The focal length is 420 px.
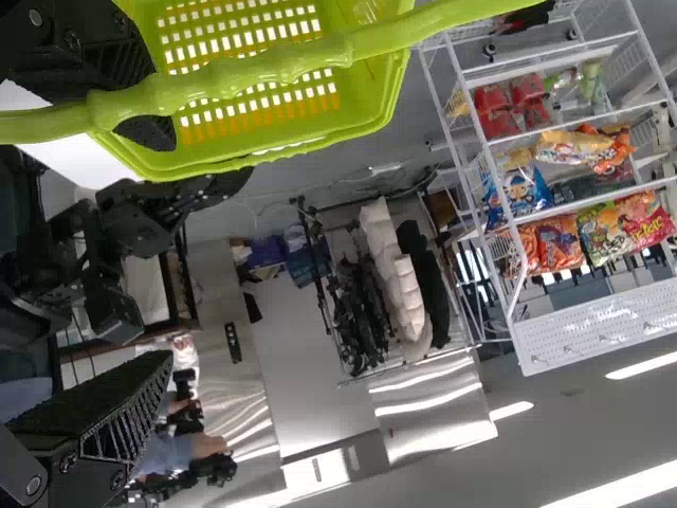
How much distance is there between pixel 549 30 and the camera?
1.95 meters

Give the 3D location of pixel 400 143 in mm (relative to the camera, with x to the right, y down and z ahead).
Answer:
(445, -757, 2951)

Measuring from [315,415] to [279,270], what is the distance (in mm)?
1800

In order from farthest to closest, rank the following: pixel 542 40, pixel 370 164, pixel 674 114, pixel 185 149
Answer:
pixel 370 164
pixel 542 40
pixel 674 114
pixel 185 149

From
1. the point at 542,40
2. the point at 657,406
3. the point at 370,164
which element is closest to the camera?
the point at 542,40

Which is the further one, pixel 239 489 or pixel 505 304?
pixel 239 489

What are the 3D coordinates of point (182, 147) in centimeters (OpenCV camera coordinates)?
(-16.1, -10.6, 42.9)

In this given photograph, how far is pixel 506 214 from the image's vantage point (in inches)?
52.88

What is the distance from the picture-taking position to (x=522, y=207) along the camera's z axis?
1535mm

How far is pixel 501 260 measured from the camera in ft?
5.10

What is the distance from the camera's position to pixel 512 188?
151.8 centimetres

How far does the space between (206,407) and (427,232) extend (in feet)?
8.55

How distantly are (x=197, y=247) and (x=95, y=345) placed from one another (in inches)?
90.49

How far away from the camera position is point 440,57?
1.98 meters

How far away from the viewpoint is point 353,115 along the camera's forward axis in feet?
1.43

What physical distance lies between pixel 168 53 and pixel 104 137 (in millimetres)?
158

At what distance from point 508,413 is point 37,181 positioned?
17.887 feet

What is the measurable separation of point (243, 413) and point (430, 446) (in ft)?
5.50

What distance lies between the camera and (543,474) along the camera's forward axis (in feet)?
11.20

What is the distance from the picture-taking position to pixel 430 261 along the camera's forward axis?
11.007 ft

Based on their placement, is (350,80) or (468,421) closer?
(350,80)

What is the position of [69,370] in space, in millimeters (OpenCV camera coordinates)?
(-1100, 496, 1686)

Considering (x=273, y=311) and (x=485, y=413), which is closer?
(x=485, y=413)
